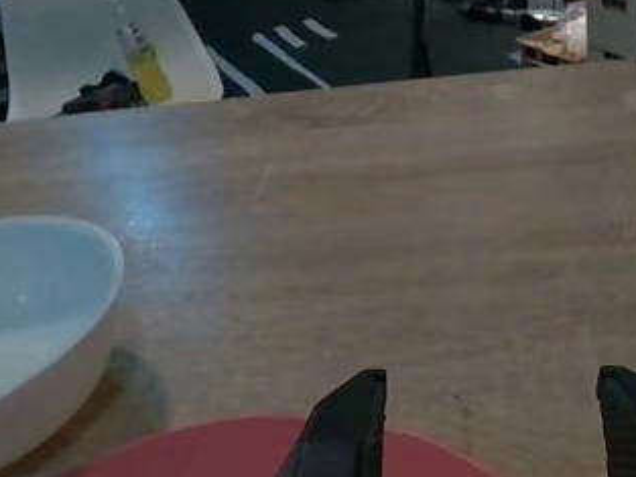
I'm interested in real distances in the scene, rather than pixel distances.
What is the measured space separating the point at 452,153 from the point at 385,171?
1.68 inches

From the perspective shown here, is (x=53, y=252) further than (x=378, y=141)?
No

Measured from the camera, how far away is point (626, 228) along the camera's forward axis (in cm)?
38.8

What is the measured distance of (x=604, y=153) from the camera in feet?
1.52

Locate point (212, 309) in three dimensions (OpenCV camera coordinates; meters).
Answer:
(-0.049, 0.034, 0.394)

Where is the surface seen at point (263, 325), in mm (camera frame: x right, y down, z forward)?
(-24, 40, 374)

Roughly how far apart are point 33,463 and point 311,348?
0.12m

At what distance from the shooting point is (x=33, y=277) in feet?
1.29

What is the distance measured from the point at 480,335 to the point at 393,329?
0.124 ft

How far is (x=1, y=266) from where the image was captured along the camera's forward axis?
39.8 centimetres

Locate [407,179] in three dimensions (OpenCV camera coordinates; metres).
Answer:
(0.052, -0.033, 0.482)

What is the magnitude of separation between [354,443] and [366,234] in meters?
0.35

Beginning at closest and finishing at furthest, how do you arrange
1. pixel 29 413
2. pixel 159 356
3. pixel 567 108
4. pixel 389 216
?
pixel 29 413
pixel 159 356
pixel 389 216
pixel 567 108

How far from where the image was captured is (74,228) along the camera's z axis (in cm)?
38.4

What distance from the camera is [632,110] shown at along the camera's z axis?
0.51 metres

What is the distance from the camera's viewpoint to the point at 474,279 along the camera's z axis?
37.5 cm

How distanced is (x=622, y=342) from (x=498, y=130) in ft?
0.77

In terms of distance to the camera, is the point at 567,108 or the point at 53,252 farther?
the point at 567,108

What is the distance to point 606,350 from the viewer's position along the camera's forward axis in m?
0.31

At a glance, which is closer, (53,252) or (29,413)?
(29,413)

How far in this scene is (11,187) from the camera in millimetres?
584

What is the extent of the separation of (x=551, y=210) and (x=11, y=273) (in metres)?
0.26

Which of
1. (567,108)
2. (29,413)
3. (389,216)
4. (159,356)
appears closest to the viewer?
(29,413)
